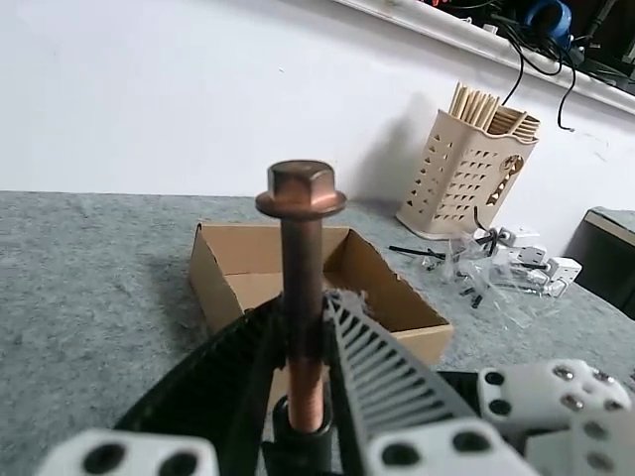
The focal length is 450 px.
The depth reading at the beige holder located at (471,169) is 0.586 m.
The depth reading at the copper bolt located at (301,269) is 0.105 m.
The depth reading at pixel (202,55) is 0.450 m.
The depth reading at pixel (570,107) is 0.811 m.
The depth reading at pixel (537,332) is 0.471 m.
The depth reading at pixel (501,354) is 0.414 m.
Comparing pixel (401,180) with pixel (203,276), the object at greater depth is pixel (401,180).
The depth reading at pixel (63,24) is 0.377 m.
